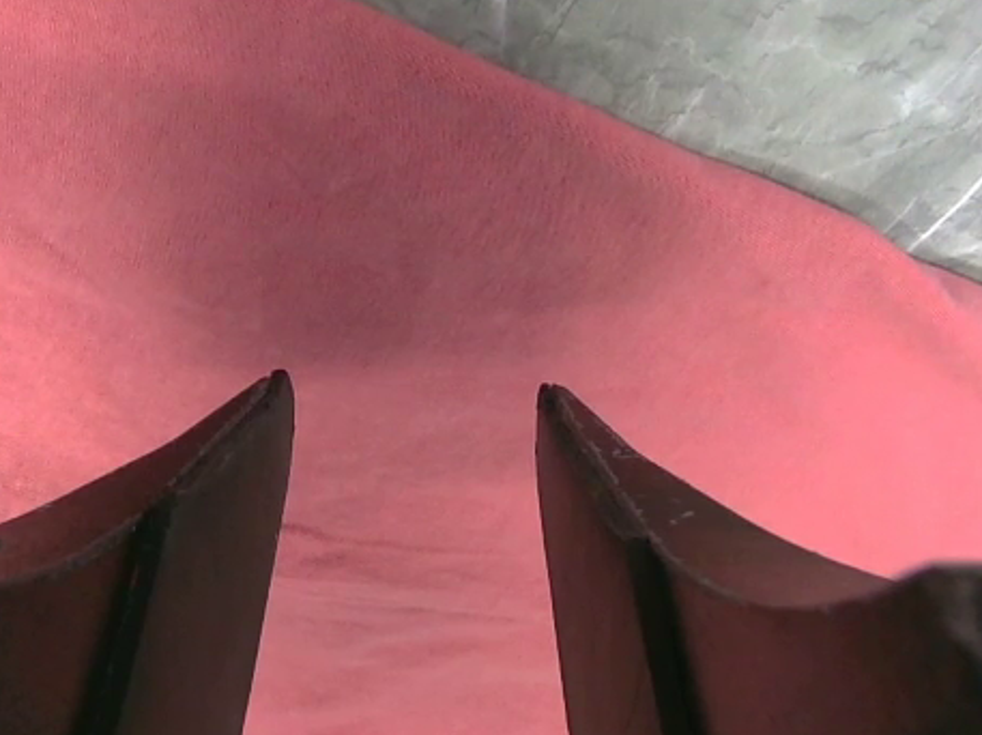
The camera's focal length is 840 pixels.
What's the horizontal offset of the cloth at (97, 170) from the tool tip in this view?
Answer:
Left 2.1in
